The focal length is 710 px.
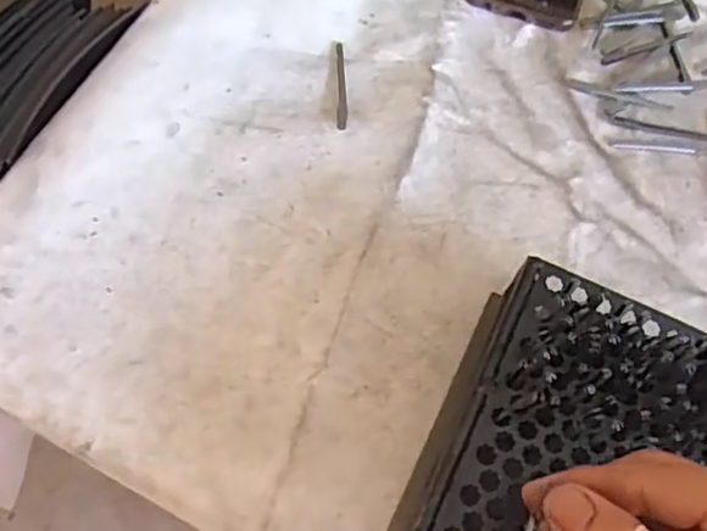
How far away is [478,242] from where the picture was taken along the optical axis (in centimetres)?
40.2

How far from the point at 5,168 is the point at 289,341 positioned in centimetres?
18.9

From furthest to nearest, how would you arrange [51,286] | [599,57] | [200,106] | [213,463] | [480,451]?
1. [599,57]
2. [200,106]
3. [51,286]
4. [213,463]
5. [480,451]

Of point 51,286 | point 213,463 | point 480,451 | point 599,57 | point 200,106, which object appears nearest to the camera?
point 480,451

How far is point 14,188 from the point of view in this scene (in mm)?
386

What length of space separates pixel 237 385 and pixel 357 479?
75mm

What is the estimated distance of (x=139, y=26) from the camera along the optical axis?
0.443 meters

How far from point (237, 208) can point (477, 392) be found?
0.575 feet

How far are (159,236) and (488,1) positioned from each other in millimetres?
269

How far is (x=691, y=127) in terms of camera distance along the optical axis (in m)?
0.451

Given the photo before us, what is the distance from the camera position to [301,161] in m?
0.413

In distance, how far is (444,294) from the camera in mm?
388

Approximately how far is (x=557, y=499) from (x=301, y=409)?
0.150 metres

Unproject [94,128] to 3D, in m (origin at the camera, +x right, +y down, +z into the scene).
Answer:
(-0.149, -0.079, 0.407)

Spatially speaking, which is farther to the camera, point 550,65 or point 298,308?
point 550,65

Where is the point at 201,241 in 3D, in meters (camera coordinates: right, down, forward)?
(-0.083, -0.013, 0.387)

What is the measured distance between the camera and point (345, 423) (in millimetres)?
350

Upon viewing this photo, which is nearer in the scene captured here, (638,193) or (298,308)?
(298,308)

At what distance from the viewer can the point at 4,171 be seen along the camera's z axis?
39.4 centimetres

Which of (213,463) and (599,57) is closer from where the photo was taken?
(213,463)

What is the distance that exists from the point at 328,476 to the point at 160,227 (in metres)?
0.162

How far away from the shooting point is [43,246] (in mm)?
376

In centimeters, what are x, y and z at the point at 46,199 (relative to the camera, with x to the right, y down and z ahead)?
(-16.6, -3.6, 38.4)
